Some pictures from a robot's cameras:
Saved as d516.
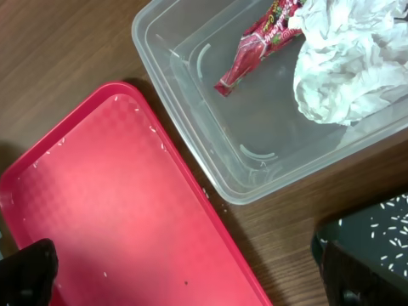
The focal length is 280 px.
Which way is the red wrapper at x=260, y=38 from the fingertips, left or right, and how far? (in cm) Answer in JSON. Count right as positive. {"right_cm": 7.2}
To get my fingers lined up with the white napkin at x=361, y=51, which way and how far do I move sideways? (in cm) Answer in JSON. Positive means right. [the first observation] {"right_cm": 15.9}
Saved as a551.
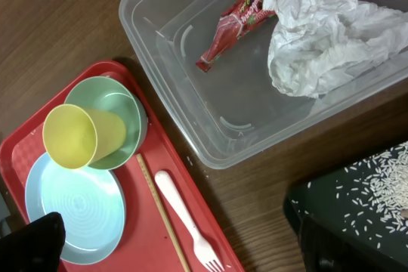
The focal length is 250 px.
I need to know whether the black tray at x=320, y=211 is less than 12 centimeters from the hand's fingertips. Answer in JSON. {"value": false}
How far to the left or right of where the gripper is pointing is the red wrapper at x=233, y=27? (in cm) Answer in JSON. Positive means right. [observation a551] {"right_cm": 5.8}
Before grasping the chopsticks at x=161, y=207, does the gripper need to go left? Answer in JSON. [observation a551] {"value": true}
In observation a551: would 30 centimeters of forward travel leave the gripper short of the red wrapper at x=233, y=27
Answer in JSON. {"value": false}
